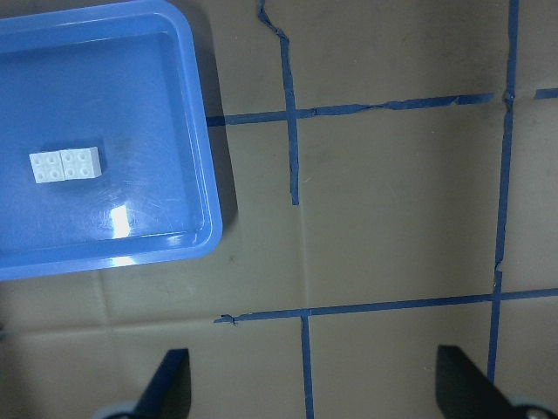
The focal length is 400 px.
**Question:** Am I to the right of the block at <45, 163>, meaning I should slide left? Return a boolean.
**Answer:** True

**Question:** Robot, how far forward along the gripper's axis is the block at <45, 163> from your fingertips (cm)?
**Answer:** 28.1 cm.

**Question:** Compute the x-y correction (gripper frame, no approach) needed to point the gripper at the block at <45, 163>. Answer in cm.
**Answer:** 26.5 cm to the left / 8.2 cm up.

